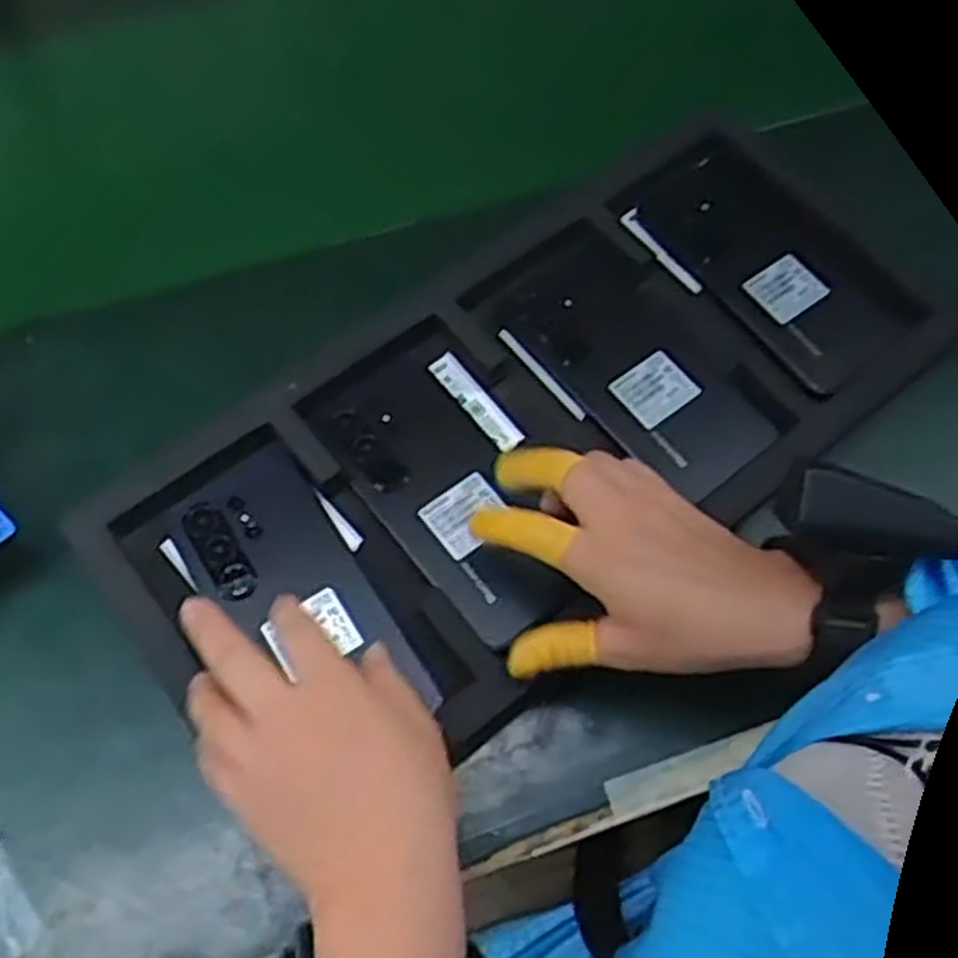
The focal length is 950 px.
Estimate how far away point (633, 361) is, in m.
0.529
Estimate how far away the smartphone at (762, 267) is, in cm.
56.0
